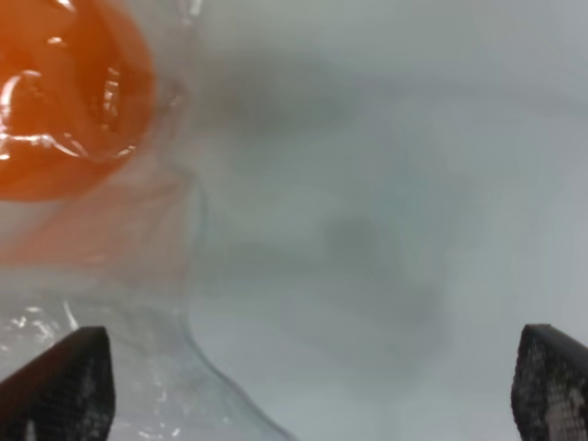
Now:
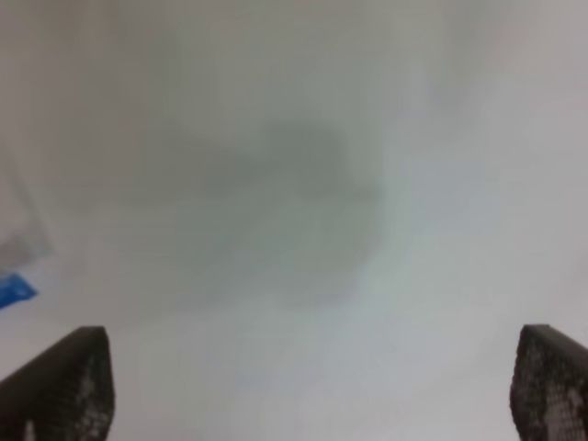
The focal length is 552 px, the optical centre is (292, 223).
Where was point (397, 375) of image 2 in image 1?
out of view
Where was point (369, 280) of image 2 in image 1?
out of view
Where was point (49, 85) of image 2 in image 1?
[356, 305]
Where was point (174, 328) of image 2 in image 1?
out of view
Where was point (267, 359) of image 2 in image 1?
out of view
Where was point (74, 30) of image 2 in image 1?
[386, 265]
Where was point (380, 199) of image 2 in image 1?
out of view
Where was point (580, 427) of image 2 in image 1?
on the gripper
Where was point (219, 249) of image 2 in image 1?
out of view
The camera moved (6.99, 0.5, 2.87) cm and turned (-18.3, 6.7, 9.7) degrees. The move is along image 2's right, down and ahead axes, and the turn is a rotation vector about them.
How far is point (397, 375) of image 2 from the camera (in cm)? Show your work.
Match in image 1: out of view, so can't triangulate
Depth ≈ 18.7 cm
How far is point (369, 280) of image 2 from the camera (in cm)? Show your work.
Match in image 1: out of view, so can't triangulate
Depth ≈ 17.9 cm
